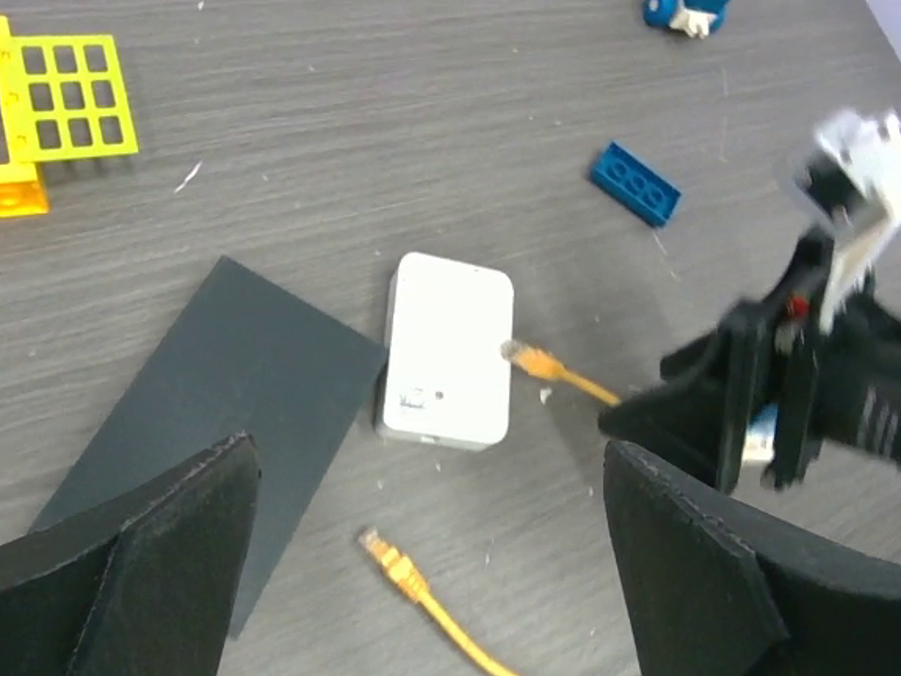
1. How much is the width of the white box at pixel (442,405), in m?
0.066 metres
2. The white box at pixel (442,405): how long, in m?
0.104 metres
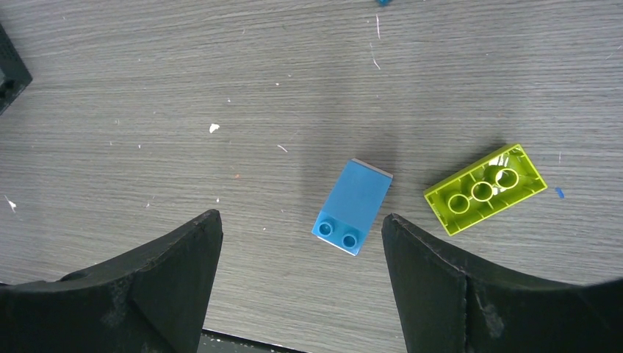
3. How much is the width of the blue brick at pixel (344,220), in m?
0.031 metres
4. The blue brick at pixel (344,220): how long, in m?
0.058 metres
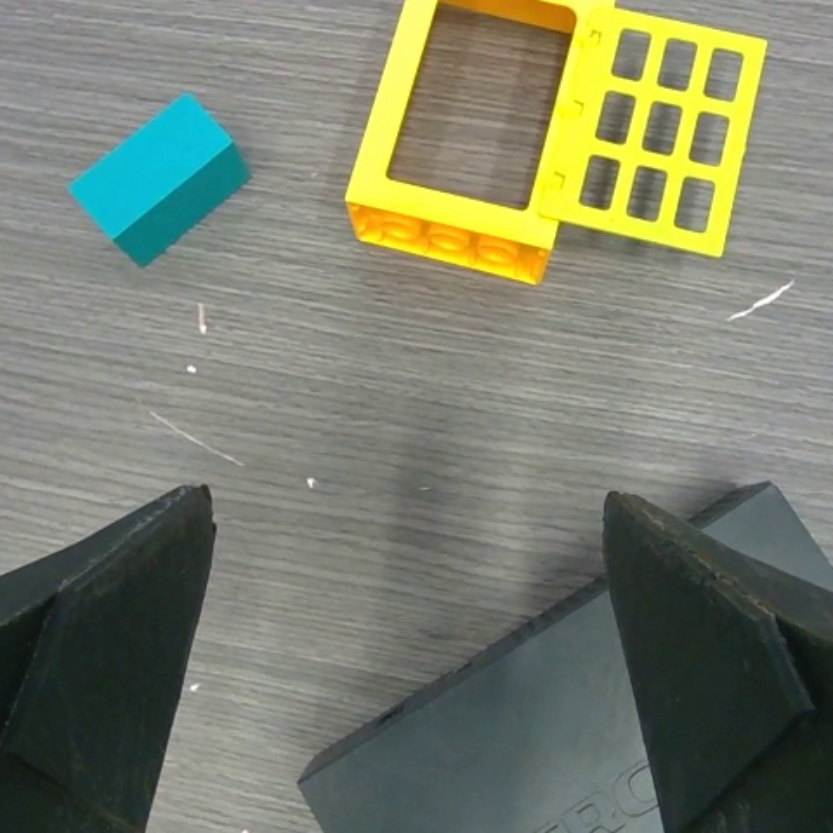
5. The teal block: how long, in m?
0.049 metres
